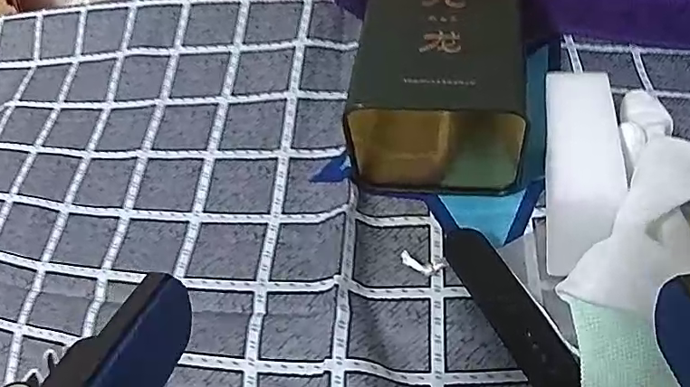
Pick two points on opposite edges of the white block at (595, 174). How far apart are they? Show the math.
Physical size ≈ 3.2 cm
Edge pixels: (546, 174), (626, 174)
Size in pixels = 626 − 546 = 80 px
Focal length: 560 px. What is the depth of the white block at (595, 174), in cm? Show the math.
Distance = focal length × physical size / size in pixels = 560 × 3.2 / 80 = 22.4 cm
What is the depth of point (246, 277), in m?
0.239
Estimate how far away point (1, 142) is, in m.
0.292
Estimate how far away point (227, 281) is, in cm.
23.7
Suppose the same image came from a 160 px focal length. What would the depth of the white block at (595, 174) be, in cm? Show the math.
Distance = focal length × physical size / size in pixels = 160 × 3.2 / 80 = 6.4 cm
